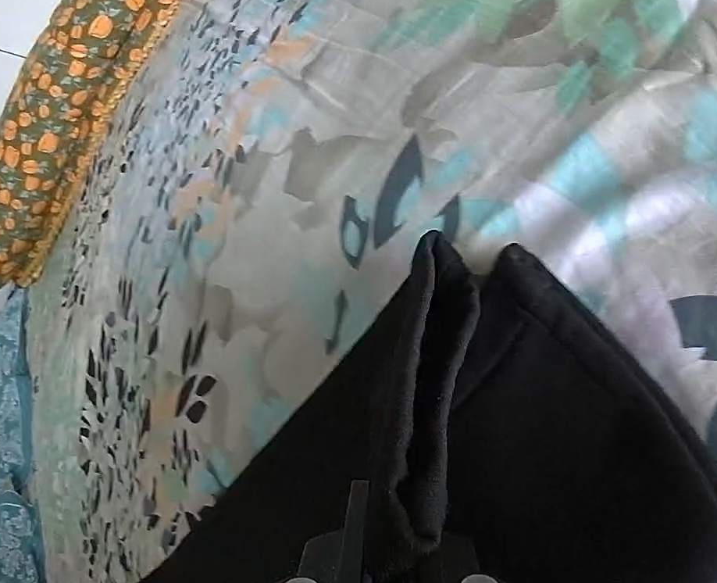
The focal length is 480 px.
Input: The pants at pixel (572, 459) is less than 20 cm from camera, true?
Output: Yes
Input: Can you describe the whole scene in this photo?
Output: A black garment lies on a pale sheet printed with grey, turquoise, green and orange shapes and dark leaf-like marks. Along the left side are a green fabric item with an orange print and a blue patterned one. Dark parts of a gripper show at the bottom edge.
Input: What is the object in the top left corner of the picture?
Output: It is a green cushion-like fabric item with an orange print and a yellowish trimmed edge.
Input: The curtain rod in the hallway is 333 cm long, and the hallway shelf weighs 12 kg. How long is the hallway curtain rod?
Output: 333 cm
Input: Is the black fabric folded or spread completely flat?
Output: It is folded, with a raised fold standing up near the middle.
